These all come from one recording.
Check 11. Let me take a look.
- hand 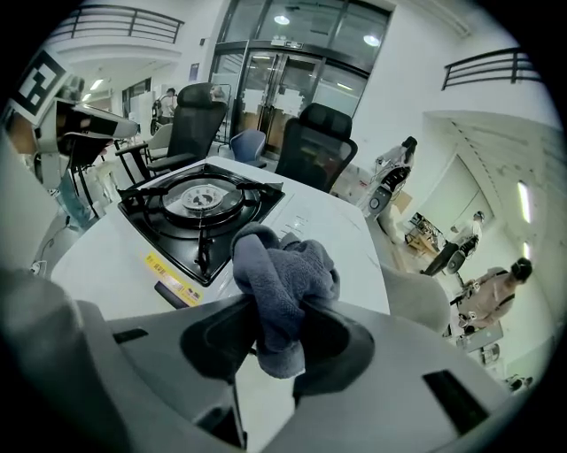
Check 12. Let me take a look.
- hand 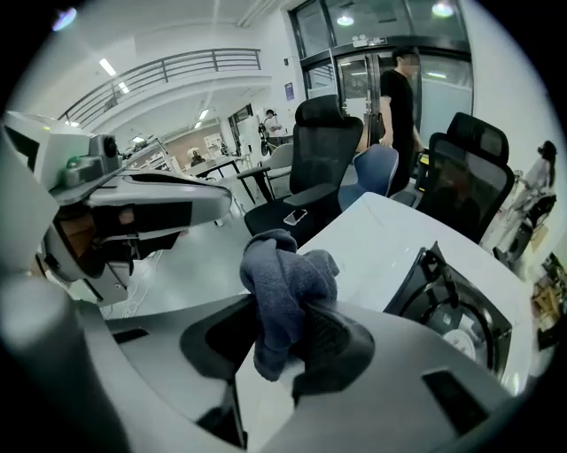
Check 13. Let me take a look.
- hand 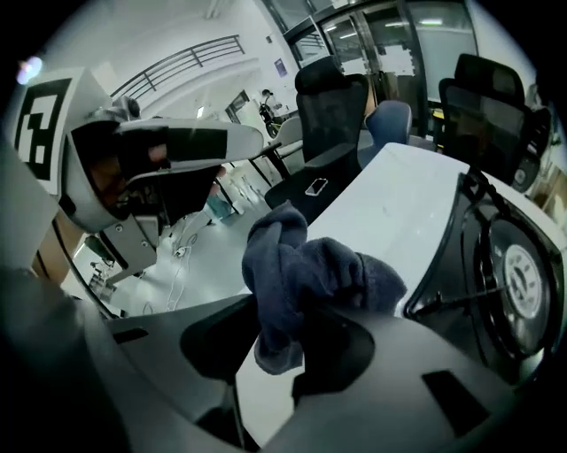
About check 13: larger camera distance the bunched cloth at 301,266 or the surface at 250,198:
the surface at 250,198
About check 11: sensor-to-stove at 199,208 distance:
17.2 centimeters
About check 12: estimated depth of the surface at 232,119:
460.7 centimeters
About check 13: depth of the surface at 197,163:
7.3 centimeters
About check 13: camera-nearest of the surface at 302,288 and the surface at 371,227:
the surface at 302,288
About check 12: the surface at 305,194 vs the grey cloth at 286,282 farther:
the surface at 305,194
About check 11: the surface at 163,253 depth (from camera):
11.3 centimeters
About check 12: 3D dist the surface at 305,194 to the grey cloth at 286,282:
43.7 centimeters
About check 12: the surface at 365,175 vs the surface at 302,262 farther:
the surface at 365,175
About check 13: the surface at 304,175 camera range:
93.3 centimeters
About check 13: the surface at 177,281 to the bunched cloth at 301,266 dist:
208.2 centimeters
